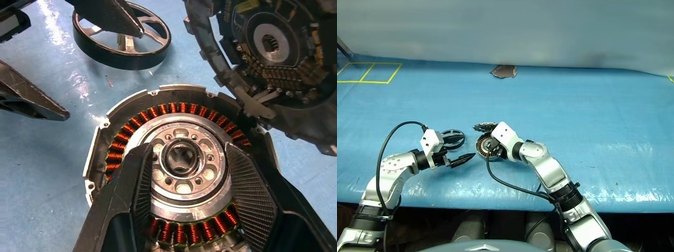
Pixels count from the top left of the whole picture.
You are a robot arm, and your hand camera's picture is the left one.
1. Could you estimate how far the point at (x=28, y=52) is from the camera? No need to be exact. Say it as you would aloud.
two hundred five millimetres
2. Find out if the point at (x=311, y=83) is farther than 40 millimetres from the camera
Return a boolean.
true
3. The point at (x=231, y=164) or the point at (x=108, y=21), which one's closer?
the point at (x=231, y=164)
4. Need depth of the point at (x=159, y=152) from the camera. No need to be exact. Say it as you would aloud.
one hundred nine millimetres
